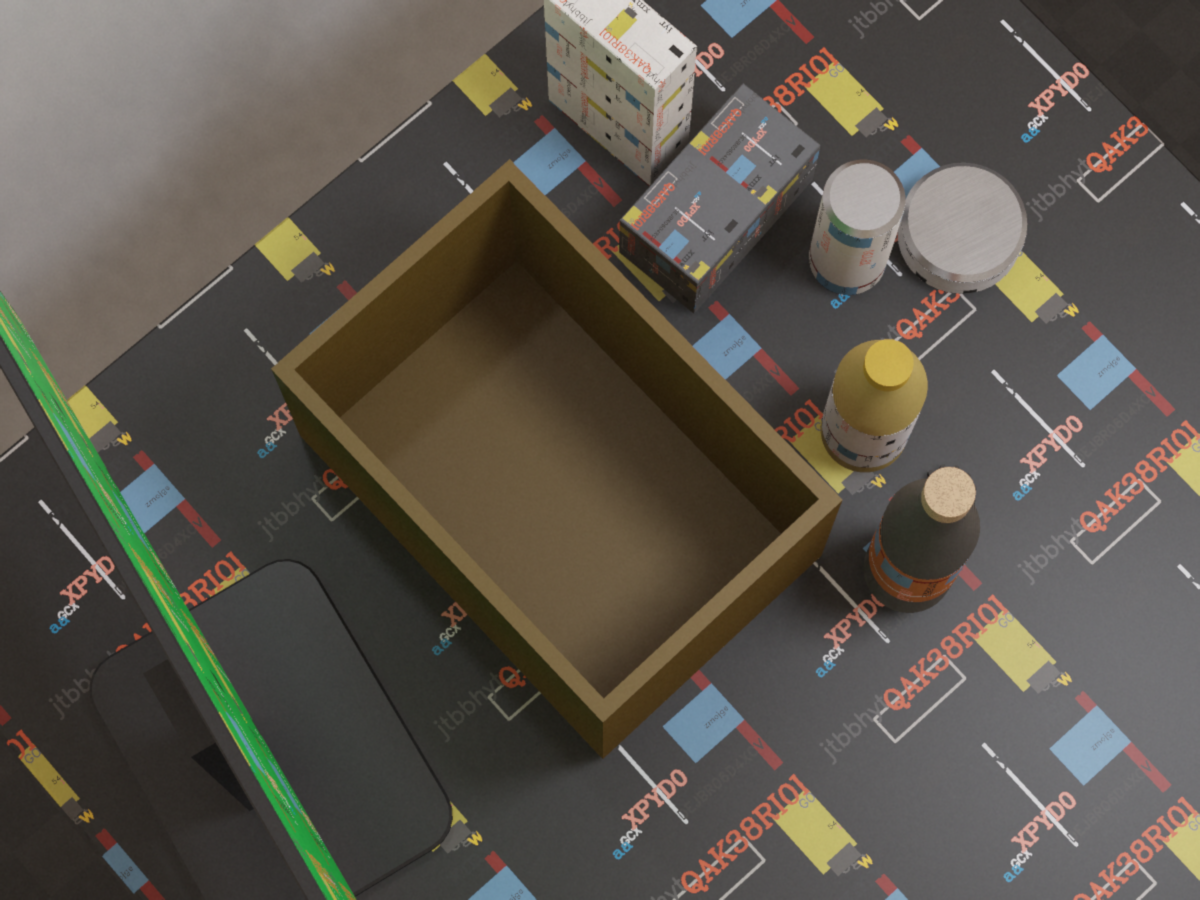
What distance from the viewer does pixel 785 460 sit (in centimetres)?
172.4

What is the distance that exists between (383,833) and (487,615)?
0.17 metres

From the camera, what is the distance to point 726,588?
1.71 metres

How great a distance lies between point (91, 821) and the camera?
72.51 inches

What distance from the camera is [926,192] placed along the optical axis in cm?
190.7

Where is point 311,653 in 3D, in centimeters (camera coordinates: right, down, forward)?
(-19.0, 13.4, 185.8)

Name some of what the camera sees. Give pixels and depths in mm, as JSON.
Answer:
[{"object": "box", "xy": [622, 79], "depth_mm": 1796}, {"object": "can", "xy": [856, 226], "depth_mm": 1797}]

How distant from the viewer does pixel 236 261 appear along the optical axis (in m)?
1.93

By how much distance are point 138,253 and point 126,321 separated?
0.418 ft

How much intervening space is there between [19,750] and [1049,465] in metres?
0.71

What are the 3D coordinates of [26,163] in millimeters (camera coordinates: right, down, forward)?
(-435, -217, 2136)

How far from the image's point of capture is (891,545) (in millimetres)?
1741

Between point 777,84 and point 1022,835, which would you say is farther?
point 777,84

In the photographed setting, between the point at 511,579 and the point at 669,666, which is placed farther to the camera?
the point at 511,579

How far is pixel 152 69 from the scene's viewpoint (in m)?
2.17

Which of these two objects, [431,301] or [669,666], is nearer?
[669,666]

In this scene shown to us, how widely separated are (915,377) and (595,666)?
29.1 centimetres

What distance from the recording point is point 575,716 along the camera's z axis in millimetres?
1791
